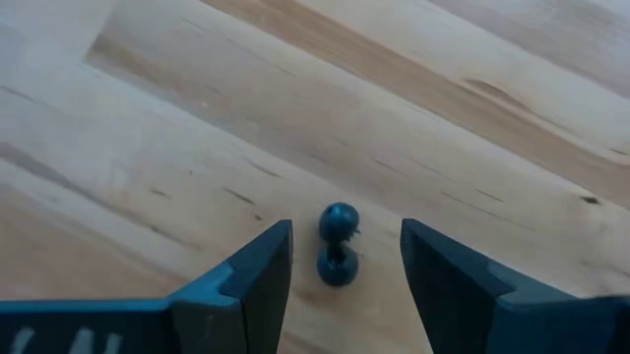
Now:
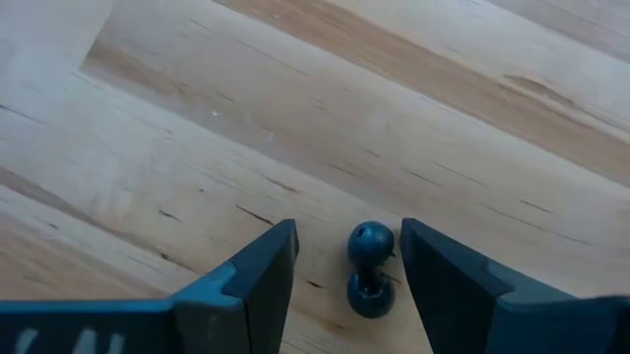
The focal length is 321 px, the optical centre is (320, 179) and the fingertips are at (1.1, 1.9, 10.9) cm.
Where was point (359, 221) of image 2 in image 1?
[329, 202]
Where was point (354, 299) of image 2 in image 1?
[323, 270]
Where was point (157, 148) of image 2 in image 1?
[151, 134]
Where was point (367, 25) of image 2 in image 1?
[342, 29]
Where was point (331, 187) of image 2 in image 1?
[307, 172]
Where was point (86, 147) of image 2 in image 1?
[86, 130]
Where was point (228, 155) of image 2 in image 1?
[217, 142]
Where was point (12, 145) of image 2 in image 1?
[17, 125]
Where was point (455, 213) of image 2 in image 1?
[417, 199]
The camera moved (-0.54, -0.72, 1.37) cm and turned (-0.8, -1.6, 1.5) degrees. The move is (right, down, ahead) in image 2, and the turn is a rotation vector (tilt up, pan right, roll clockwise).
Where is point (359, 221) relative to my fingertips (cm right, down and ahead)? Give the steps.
In image 1: (329, 202)
Lens distortion: small
Without the rotation = (329, 202) rotated by (0.8, 1.6, -1.5) degrees = (339, 197)
Parallax in y = 197 − 221 = -24 px
Pixels from centre = 197 − 179 = 18 px
Depth = (focal length × move down − pixels from centre × move ahead) ÷ parallax = (321 × (-0.72) − 18 × 1.37) ÷ (-24) = (-231.12 − 24.66) ÷ (-24) = -255.78 ÷ (-24) = 10.7 cm
Right of the camera = (x − centre x) × depth ÷ focal length = (359 − 320) × 10.7 ÷ 321 = 1.3 cm
Down from the camera = (y − centre y) × depth ÷ focal length = (221 − 179) × 10.7 ÷ 321 = 1.4 cm
From the fingertips = (right, down, depth) − fingertips = (1.3, 1.4, 10.7) − (1.1, 1.9, 10.9) = (0.2, -0.5, -0.2) cm
Would the fingertips close on that exact spot? yes
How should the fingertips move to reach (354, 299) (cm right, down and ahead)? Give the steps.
In image 1: (323, 270)
Lens distortion: small
Without the rotation = (323, 270) rotated by (0.8, 1.6, -1.5) degrees = (334, 265)
Parallax in y = 265 − 299 = -34 px
Pixels from centre = 265 − 179 = 86 px
Depth = (focal length × move down − pixels from centre × move ahead) ÷ parallax = (321 × (-0.72) − 86 × 1.37) ÷ (-34) = (-231.12 − 117.82) ÷ (-34) = -348.94 ÷ (-34) = 10.3 cm
Right of the camera = (x − centre x) × depth ÷ focal length = (354 − 320) × 10.3 ÷ 321 = 1.1 cm
Down from the camera = (y − centre y) × depth ÷ focal length = (299 − 179) × 10.3 ÷ 321 = 3.9 cm
From the fingertips = (right, down, depth) − fingertips = (1.1, 3.9, 10.3) − (1.1, 1.9, 10.9) = (0.0, 2.0, -0.6) cm
Would the fingertips close on that exact spot? maybe
